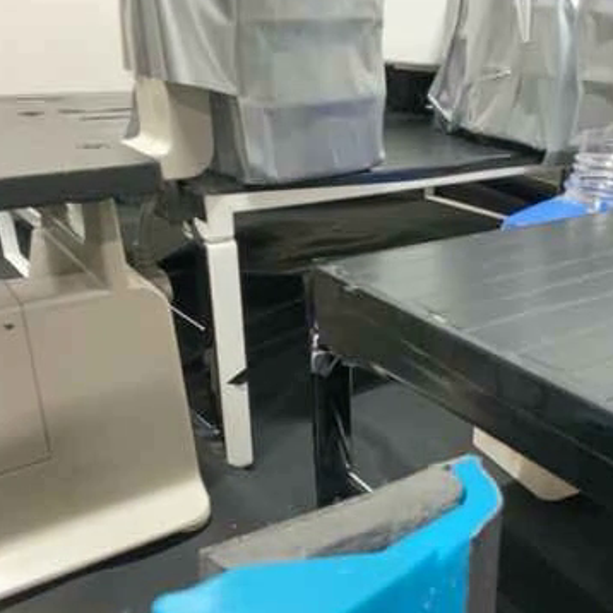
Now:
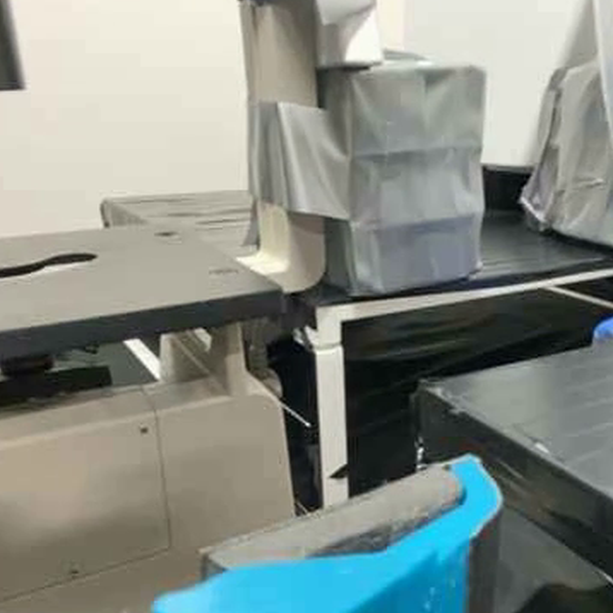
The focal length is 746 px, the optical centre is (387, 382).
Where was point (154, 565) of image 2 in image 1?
[34, 476]
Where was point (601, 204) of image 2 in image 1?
[509, 97]
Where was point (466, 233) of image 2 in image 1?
[367, 119]
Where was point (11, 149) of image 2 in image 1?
out of view
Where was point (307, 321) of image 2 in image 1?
[195, 212]
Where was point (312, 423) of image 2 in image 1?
[206, 326]
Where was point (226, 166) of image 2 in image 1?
[113, 65]
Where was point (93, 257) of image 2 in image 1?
out of view
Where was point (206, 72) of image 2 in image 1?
out of view
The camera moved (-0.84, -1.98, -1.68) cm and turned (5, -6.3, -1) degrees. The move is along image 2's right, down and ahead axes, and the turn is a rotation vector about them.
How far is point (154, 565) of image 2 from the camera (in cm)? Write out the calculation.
Match in image 1: (34, 476)
Lens distortion: small
With the camera's turn undone = (34, 476) rotated by (-5, 6.3, 1) degrees = (124, 532)
Parallax in y = 532 − 565 = -33 px
Pixels from centre = 532 − 382 = 150 px
Depth = (focal length × move down − pixels from centre × move ahead) / parallax = (746 × (-1.98) − 150 × (-1.68)) / (-33) = (-1477.08 − (-252)) / (-33) = -1225.08 / (-33) = 37.1 cm
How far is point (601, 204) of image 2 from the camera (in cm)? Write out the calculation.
Match in image 1: (509, 97)
Lens distortion: small
With the camera's turn undone = (509, 97) rotated by (-5, 6.3, 1) degrees = (595, 166)
Parallax in y = 166 − 204 = -38 px
Pixels from centre = 166 − 382 = -216 px
Depth = (focal length × move down − pixels from centre × move ahead) / parallax = (746 × (-1.98) − (-216) × (-1.68)) / (-38) = (-1477.08 − 362.88) / (-38) = -1839.96 / (-38) = 48.4 cm
